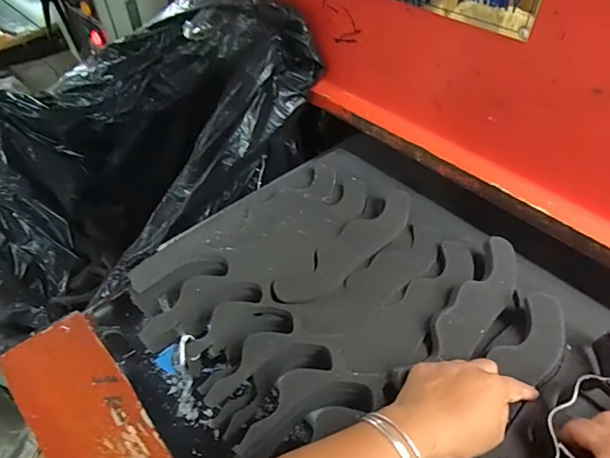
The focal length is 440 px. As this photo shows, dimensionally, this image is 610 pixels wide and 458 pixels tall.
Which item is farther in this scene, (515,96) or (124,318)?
(124,318)

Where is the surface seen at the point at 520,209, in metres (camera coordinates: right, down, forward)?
(0.235, -0.019, 0.494)

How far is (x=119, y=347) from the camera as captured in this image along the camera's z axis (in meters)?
0.545

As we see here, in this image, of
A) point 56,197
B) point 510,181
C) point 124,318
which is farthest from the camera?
point 56,197

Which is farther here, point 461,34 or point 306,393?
point 461,34

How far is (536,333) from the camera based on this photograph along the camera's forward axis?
0.429 metres

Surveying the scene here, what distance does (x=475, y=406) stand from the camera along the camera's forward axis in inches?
13.91

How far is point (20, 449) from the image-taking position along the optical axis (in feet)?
4.085

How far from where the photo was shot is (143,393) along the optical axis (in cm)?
49.7

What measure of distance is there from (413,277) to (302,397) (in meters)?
0.188

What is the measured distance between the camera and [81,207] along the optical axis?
3.113 ft

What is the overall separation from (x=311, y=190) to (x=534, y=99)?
27.7cm

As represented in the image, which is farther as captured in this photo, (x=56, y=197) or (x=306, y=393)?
(x=56, y=197)

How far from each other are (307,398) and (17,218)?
2.506 feet

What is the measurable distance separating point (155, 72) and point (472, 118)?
0.455 m

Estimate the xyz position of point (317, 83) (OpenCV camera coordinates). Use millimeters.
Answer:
(17, -204, 660)

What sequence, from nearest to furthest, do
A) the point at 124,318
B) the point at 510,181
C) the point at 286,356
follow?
the point at 286,356 → the point at 510,181 → the point at 124,318

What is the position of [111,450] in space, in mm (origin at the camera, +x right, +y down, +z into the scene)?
(-209, 240, 446)

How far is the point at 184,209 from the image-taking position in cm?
68.5

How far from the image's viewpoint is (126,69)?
2.299 ft

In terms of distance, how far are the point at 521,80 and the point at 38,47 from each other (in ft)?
4.093

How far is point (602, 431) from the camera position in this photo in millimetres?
328

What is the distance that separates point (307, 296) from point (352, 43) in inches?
13.50
